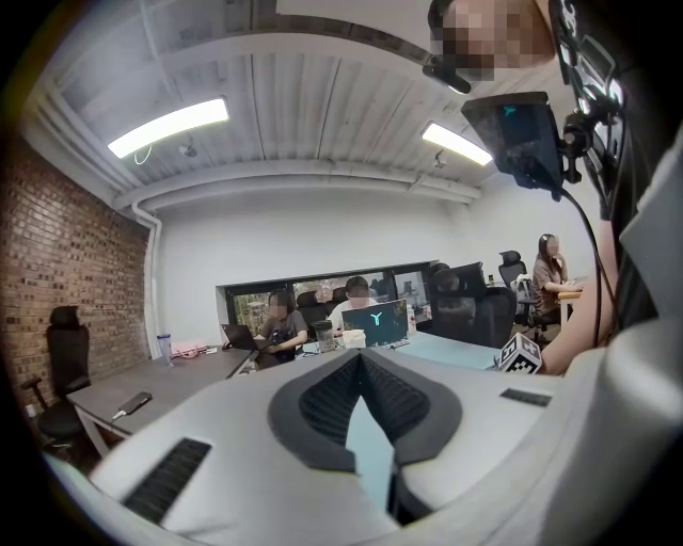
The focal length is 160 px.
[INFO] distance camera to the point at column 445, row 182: 1.94 meters
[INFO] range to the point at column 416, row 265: 2.70 meters
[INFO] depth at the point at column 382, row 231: 2.42 meters
